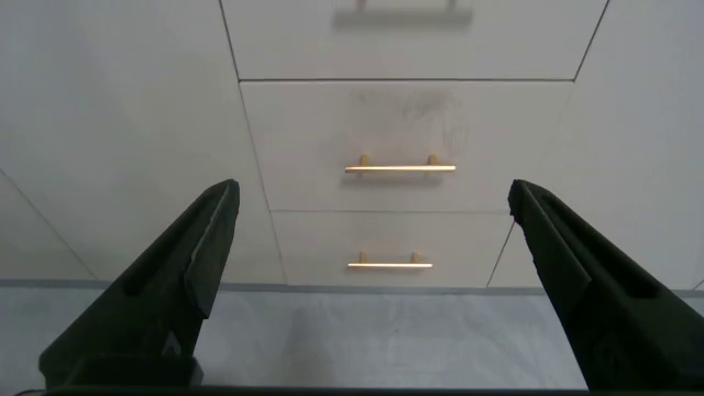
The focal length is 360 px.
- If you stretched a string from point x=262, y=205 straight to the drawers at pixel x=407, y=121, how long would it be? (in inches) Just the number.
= 11.0
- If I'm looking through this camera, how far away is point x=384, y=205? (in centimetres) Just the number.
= 60.2
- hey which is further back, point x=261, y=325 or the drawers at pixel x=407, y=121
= point x=261, y=325
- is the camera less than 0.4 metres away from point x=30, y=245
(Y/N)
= N.
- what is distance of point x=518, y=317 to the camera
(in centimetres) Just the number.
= 77.2
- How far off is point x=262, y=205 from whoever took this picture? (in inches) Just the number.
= 23.8
